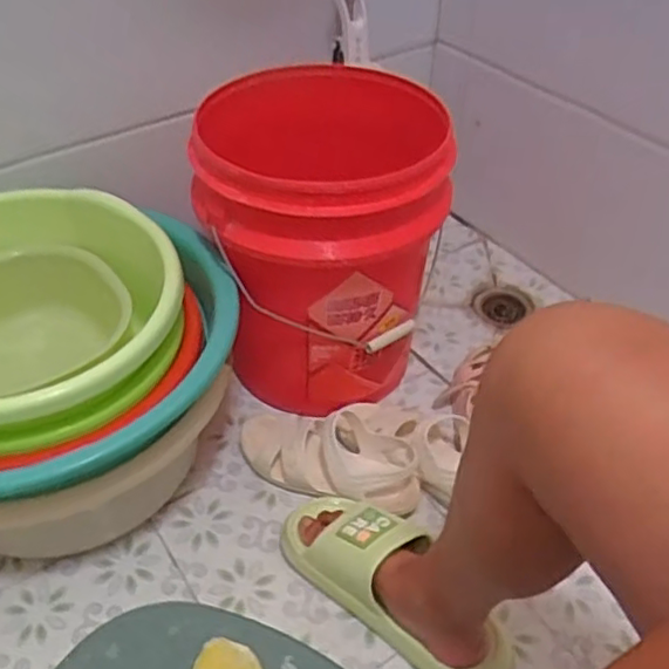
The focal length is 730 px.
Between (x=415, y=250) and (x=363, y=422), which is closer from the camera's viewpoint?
(x=415, y=250)

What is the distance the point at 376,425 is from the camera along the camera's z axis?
3.147 feet

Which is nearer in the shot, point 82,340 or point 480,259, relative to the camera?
point 82,340

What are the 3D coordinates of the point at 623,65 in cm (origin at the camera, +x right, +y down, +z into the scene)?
(33.5, -31.2, 84.6)

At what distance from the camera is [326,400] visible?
3.345ft

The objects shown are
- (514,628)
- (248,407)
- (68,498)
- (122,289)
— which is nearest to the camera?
(68,498)

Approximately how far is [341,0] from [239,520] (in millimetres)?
804

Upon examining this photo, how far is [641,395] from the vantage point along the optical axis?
0.386 metres

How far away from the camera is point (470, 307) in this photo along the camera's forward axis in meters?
1.254

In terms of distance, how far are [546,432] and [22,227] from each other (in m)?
0.719

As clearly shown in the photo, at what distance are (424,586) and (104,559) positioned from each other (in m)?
0.387

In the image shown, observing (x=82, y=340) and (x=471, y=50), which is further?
(x=471, y=50)

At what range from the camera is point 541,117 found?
117.8 cm

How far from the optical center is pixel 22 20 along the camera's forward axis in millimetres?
844

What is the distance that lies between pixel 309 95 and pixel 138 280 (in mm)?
337

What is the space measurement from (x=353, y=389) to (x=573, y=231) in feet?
1.813

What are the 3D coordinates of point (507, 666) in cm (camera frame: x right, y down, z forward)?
(17.8, 34.1, 76.2)

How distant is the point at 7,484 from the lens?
26.07 inches

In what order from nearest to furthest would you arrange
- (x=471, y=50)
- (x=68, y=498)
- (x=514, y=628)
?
(x=68, y=498) → (x=514, y=628) → (x=471, y=50)

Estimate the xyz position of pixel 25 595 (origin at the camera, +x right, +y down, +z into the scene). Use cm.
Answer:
(-34.9, 29.5, 82.1)

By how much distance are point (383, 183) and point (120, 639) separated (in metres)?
0.498

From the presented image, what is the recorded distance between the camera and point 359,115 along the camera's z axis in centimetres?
99.4

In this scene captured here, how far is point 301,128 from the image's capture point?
1.006 meters
